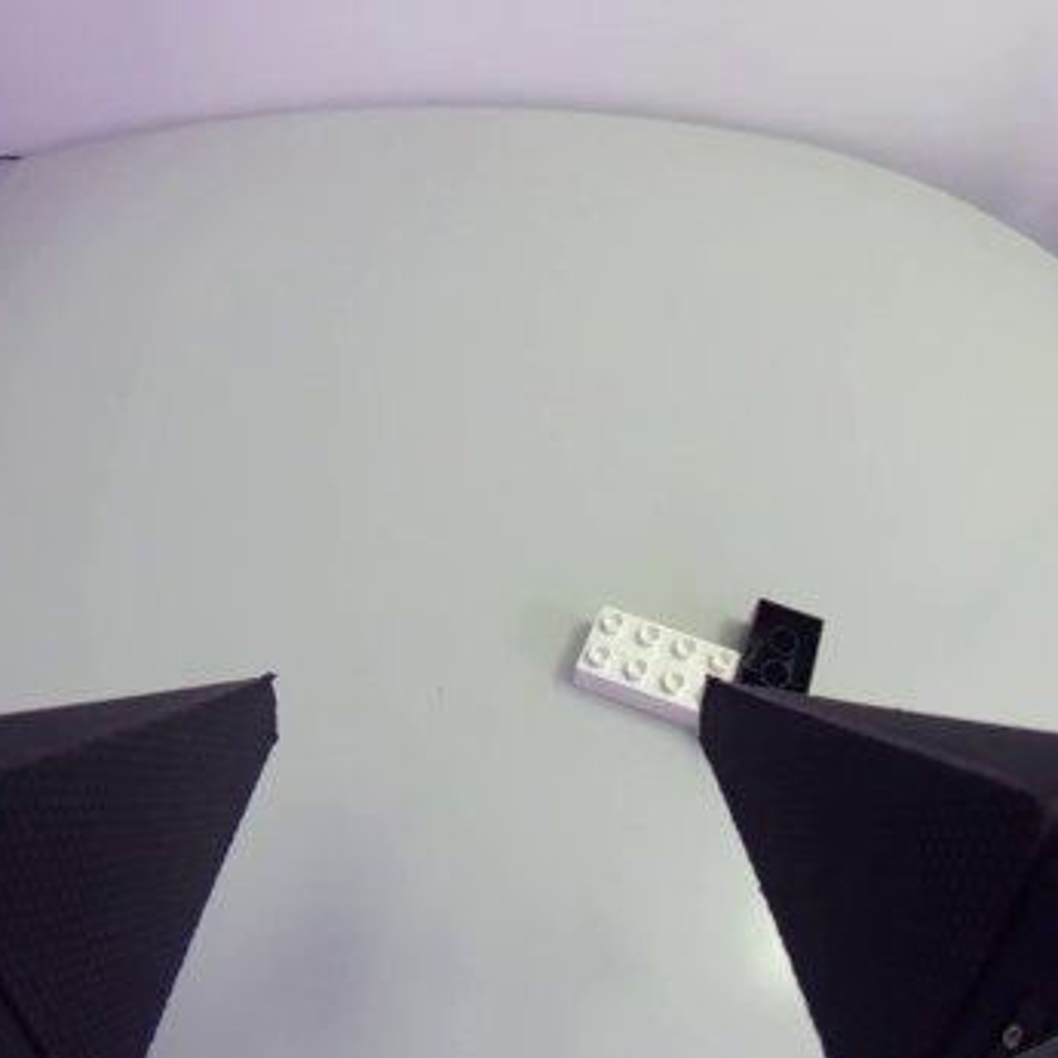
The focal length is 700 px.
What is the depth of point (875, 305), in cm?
43.3
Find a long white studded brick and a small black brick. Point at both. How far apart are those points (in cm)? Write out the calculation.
Long white studded brick: pixel (654, 657), depth ≈ 27.3 cm
Small black brick: pixel (783, 642), depth ≈ 27.2 cm
Difference in the image plane ≈ 5.6 cm
Depth difference = 27.3 − 27.2 = 0.1 cm
Distance = √(difference in the image plane² + depth difference²) = √(5.6² + 0.1²) = 5.6 cm
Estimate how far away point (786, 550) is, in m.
0.321
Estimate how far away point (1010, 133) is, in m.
0.505
